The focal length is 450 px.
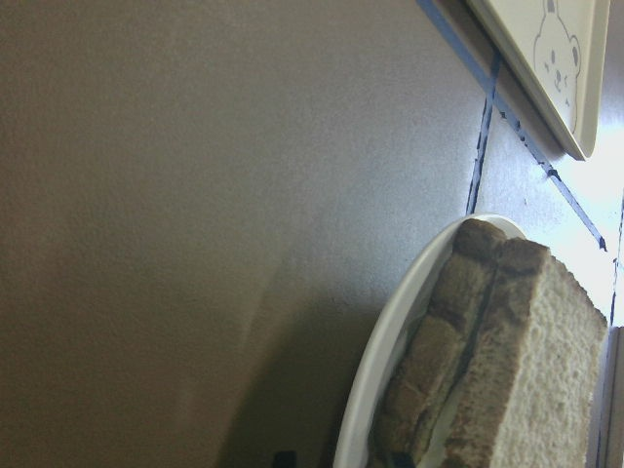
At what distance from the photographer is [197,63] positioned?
130 millimetres

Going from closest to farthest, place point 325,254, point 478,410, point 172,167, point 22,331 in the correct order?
point 22,331 < point 172,167 < point 478,410 < point 325,254

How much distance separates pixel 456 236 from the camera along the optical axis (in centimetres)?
17.3

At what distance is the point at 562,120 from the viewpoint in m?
0.32

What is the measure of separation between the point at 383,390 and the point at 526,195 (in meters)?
0.21

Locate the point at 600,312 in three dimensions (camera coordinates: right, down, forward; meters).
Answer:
(0.132, 0.035, 0.207)

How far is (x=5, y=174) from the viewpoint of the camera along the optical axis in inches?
3.84

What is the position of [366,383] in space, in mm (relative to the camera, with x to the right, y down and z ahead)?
(17, 47, 144)

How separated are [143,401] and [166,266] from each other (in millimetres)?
36

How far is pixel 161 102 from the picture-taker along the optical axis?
12.2cm

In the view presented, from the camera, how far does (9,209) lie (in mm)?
98

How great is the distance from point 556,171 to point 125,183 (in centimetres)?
34.9

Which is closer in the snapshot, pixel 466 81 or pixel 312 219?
pixel 312 219

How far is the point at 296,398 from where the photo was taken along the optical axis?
0.16m

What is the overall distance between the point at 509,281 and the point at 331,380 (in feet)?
0.25

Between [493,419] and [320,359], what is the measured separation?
6.2 centimetres

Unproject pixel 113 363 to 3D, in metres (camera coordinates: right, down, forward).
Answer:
(-0.051, 0.032, 0.115)

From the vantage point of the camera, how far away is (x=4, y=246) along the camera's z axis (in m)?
0.10

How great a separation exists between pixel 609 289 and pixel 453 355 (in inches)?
17.97

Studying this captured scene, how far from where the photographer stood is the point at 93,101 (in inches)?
4.33

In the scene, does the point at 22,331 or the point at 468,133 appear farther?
the point at 468,133

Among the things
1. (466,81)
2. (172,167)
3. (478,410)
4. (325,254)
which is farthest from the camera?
(466,81)

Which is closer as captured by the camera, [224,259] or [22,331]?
[22,331]
